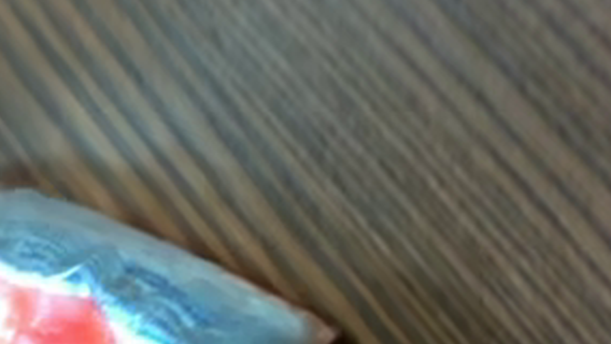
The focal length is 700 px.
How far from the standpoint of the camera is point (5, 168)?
0.397 feet

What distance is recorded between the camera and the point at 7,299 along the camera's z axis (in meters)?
0.100

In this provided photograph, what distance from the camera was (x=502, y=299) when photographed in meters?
0.091

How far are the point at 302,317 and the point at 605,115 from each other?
0.044 m

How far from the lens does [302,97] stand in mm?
96

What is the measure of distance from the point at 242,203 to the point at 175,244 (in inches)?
0.57

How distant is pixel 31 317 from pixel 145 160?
0.030 m

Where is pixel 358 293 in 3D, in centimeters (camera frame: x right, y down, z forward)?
(0.7, 1.7, 9.8)

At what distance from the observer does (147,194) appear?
0.359 feet

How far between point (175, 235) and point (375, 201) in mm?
33

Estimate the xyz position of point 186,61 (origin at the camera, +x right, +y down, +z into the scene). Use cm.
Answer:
(-1.8, -1.6, 10.2)

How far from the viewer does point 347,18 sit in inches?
3.60

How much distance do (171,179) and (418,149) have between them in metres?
0.038

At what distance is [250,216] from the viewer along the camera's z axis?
0.103 m

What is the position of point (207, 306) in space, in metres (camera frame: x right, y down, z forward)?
(-0.013, 0.018, 0.094)

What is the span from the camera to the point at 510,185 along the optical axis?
0.289 feet

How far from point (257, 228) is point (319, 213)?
0.010 meters

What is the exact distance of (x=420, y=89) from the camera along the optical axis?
0.295ft
